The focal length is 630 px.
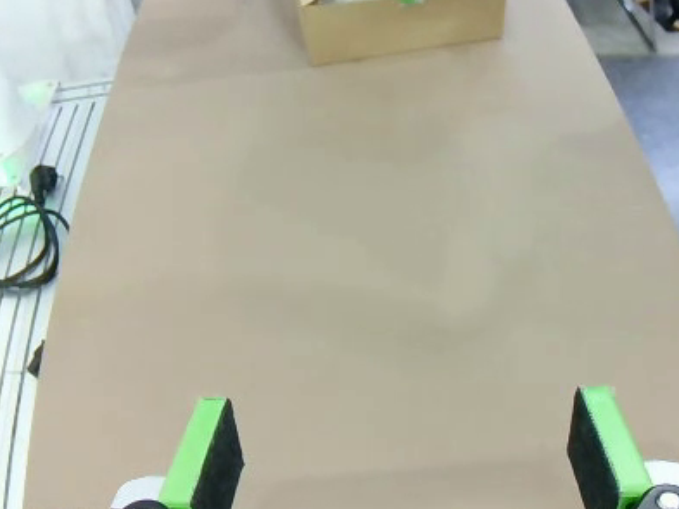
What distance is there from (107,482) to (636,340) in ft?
1.456

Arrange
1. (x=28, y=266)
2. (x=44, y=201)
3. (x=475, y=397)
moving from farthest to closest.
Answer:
(x=44, y=201) > (x=28, y=266) > (x=475, y=397)

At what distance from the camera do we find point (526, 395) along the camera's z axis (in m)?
0.465

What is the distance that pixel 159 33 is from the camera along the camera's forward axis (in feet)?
2.599

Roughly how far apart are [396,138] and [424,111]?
0.050 meters

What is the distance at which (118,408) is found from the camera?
19.30 inches

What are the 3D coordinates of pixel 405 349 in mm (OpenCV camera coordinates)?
(52, 77, 501)

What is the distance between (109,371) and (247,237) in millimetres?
176

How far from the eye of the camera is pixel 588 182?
0.581 m

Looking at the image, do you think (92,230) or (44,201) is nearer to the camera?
(92,230)

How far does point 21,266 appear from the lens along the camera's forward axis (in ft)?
2.463

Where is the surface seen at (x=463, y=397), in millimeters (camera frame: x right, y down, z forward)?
(94, 111, 470)

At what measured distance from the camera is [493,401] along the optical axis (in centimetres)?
46.7

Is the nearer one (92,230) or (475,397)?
(475,397)

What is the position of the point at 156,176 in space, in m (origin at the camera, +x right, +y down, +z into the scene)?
(-0.192, -0.080, 0.638)

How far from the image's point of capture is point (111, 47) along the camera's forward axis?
192.1cm

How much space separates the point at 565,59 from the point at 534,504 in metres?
0.517

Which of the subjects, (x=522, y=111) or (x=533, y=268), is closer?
(x=533, y=268)

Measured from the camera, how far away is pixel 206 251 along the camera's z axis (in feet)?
1.891

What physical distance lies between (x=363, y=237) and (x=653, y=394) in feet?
0.940

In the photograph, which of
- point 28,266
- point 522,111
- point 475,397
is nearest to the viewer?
point 475,397

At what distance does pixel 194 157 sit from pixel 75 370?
0.255 m

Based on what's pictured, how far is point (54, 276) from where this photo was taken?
2.429 feet
